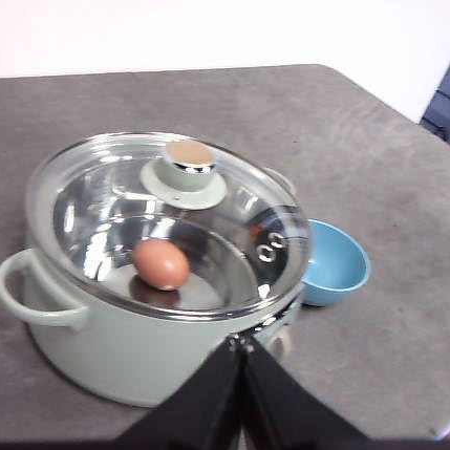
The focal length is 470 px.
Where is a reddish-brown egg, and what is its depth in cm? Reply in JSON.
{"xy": [159, 264], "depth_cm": 42.8}
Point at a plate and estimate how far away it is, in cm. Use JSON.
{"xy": [334, 264], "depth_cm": 58.1}
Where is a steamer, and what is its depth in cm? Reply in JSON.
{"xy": [127, 335], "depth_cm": 33.0}
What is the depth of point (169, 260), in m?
0.431
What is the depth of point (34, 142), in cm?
65.4
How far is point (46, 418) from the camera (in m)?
0.388
